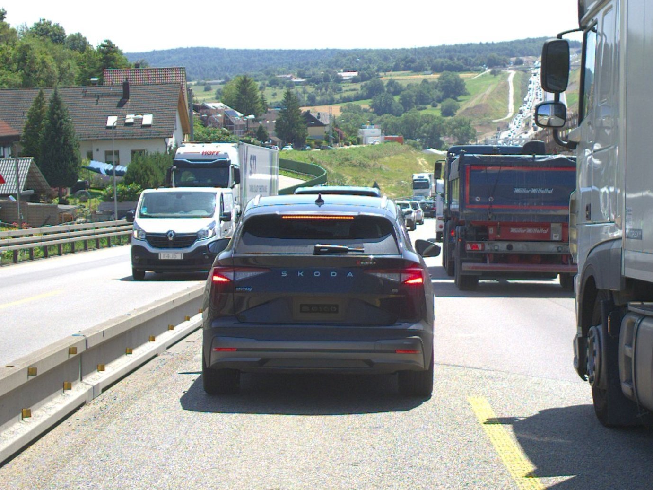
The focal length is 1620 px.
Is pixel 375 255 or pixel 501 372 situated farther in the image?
pixel 501 372

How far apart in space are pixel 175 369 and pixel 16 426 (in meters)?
5.39

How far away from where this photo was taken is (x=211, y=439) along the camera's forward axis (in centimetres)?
1056

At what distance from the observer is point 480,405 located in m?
12.6

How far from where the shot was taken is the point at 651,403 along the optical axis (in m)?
9.62

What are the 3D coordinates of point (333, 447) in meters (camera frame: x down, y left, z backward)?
(1.28, -0.05, -10.35)

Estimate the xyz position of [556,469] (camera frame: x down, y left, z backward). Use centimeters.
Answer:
(130, -134, -947)

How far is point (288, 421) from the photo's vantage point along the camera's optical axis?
1142 centimetres

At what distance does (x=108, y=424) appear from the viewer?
36.9 ft

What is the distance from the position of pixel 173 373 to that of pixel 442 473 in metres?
5.76

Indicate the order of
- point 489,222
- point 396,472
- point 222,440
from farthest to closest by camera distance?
point 489,222, point 222,440, point 396,472

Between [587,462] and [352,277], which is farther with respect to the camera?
[352,277]

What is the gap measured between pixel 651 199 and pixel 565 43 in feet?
9.08

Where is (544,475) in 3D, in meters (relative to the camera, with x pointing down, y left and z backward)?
(1.32, -1.25, -9.32)

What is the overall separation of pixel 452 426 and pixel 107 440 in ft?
8.05

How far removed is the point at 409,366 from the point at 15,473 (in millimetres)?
3481

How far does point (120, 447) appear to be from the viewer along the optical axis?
10.3m

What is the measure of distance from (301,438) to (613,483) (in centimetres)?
242

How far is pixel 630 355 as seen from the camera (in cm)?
1027

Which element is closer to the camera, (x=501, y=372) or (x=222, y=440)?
(x=222, y=440)

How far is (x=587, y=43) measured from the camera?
1176 centimetres

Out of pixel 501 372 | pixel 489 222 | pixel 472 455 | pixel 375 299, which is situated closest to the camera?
pixel 472 455

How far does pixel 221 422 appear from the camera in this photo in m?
11.4
